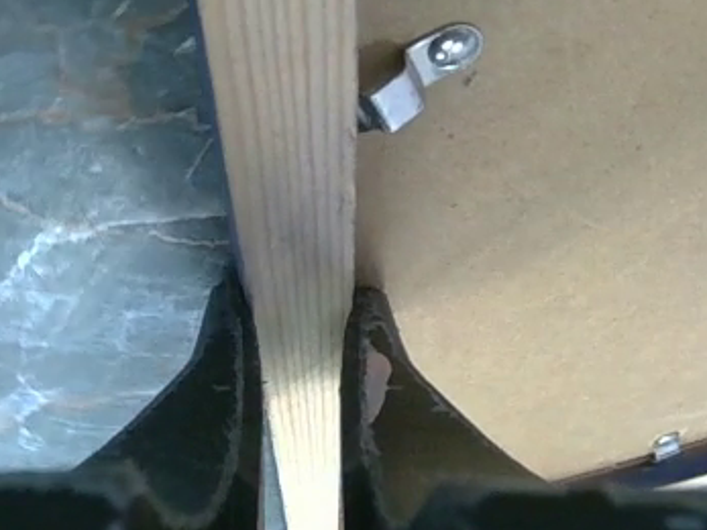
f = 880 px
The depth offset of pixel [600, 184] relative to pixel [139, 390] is -26 mm.
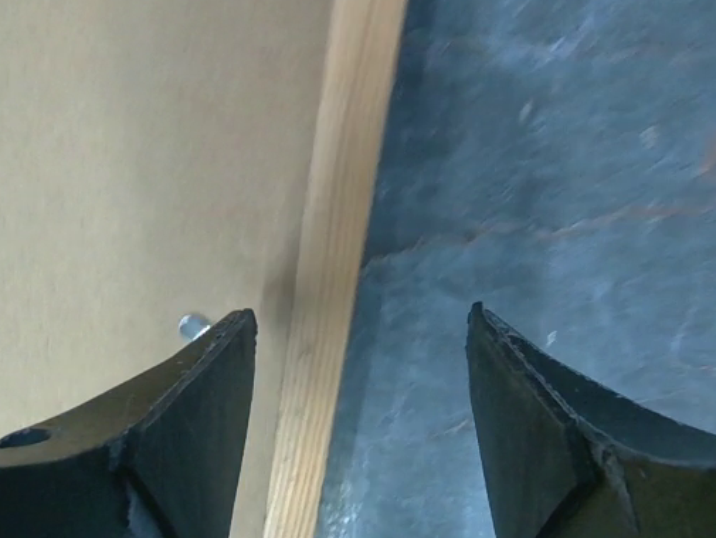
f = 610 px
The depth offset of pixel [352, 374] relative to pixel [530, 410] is 89 mm.
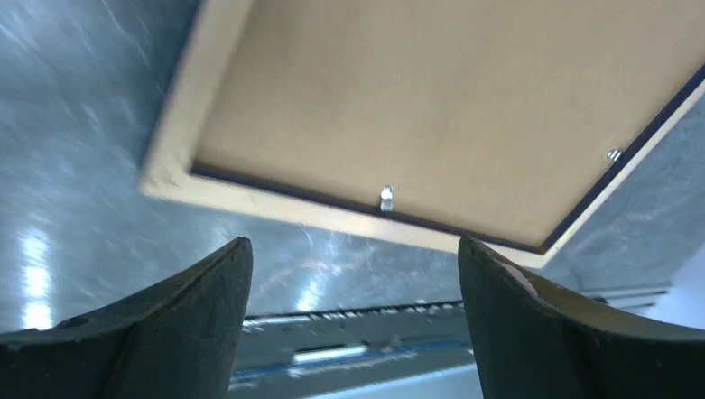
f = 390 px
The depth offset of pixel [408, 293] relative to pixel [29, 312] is 130 mm.
